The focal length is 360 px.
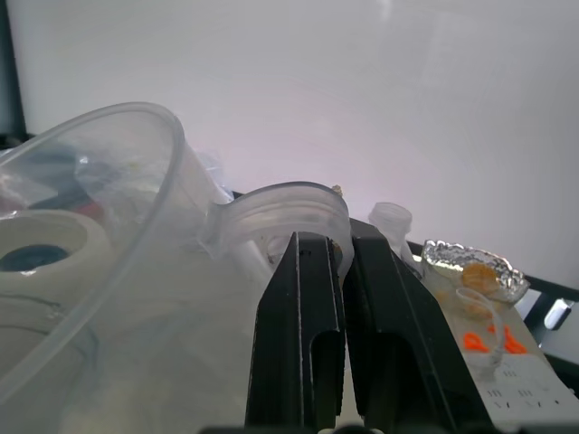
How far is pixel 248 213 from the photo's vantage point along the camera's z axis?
8.7cm

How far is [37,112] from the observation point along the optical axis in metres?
0.908

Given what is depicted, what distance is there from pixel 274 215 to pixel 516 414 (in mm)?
424

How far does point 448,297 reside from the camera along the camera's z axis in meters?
0.549

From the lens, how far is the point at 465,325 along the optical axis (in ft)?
1.690

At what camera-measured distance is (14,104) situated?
90.5 cm

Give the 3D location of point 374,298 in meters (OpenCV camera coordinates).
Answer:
(0.016, 0.015, 0.064)

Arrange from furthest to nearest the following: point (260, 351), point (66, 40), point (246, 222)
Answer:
point (66, 40)
point (246, 222)
point (260, 351)

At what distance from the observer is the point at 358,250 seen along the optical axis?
0.075 m

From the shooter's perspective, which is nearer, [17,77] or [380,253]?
[380,253]

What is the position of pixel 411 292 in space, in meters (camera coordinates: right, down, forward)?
(0.023, 0.014, 0.066)

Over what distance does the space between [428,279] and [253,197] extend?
1.772ft

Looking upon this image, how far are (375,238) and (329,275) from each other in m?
0.017

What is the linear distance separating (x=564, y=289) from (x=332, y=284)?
3.127ft

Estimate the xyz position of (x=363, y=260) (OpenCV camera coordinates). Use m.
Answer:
(0.016, 0.009, 0.072)

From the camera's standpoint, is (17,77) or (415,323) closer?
(415,323)

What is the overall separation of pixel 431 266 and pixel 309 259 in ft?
1.798

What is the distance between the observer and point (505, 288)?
566 millimetres

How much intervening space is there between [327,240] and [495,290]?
1.941 ft

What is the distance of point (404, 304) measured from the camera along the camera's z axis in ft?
0.210

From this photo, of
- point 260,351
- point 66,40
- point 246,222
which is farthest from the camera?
point 66,40

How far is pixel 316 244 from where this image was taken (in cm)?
7.8
